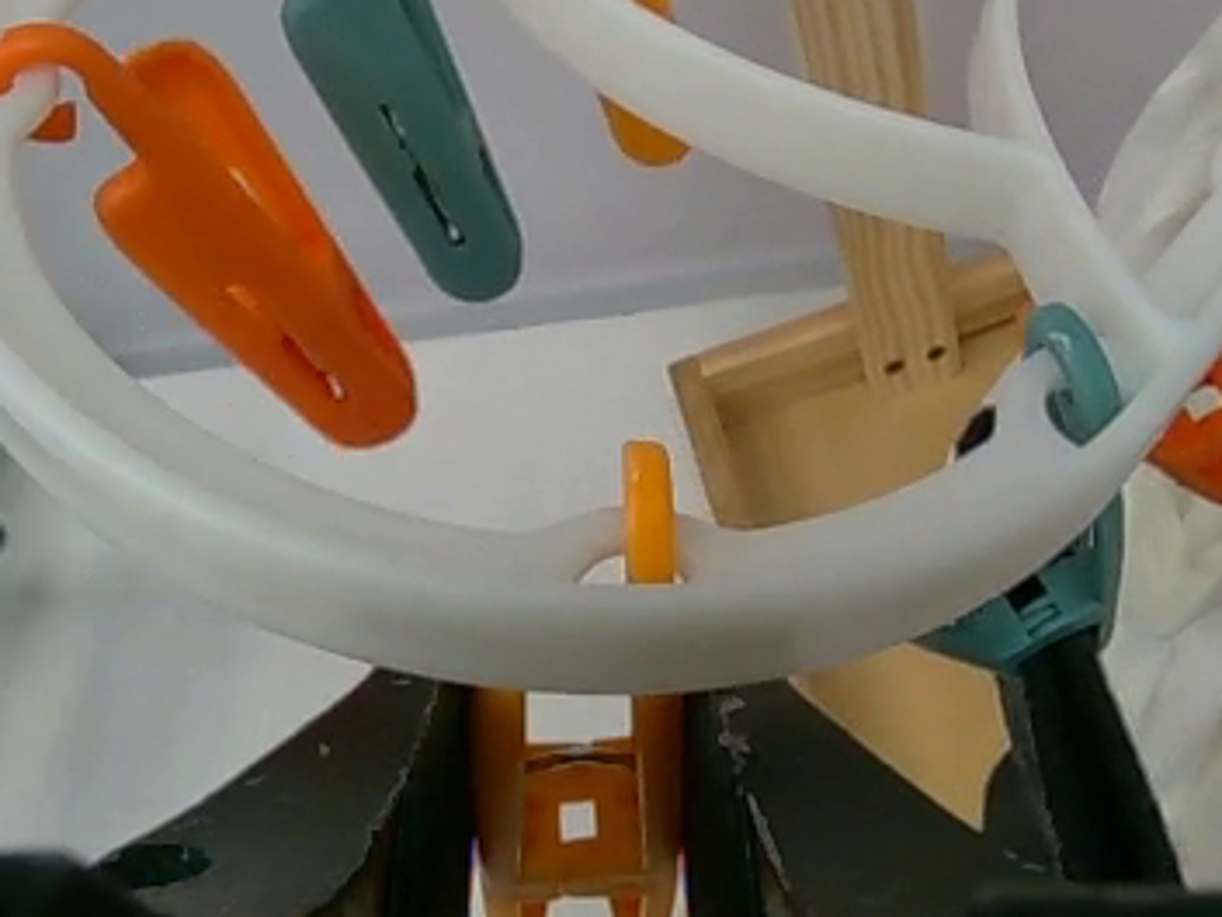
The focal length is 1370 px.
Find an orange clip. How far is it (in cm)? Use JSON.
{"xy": [210, 213], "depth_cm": 14.7}
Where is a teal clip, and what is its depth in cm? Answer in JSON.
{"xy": [369, 46], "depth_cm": 16.0}
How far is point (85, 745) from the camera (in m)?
0.725
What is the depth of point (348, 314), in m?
0.163
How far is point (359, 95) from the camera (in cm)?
16.3
